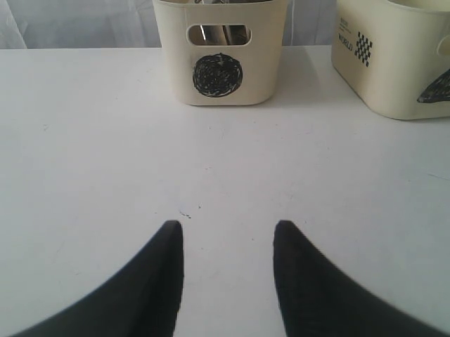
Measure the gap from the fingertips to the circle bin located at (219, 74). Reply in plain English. 365 mm away.
